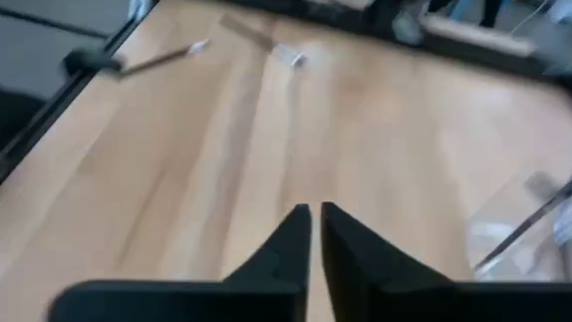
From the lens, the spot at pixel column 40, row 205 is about 0.252 m away.
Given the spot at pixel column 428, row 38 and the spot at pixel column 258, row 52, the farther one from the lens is the spot at pixel column 428, row 38.
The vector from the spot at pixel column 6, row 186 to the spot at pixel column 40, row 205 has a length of 0.034 m.
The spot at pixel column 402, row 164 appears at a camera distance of 0.373 m.
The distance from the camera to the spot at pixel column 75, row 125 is 0.311 m.
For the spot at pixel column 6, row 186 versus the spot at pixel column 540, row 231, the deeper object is the spot at pixel column 540, row 231.
